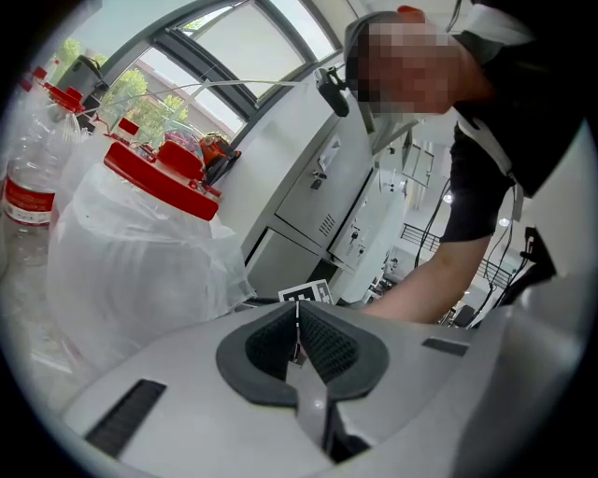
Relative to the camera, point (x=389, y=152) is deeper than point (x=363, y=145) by 15.1 centimetres.
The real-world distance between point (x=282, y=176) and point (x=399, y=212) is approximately 131.6 centimetres.
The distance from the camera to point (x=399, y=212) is 115.5 centimetres.
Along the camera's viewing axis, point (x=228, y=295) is 16.0 centimetres out.
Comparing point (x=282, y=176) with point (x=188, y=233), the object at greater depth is point (x=282, y=176).
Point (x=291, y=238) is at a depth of 37.9 centimetres.
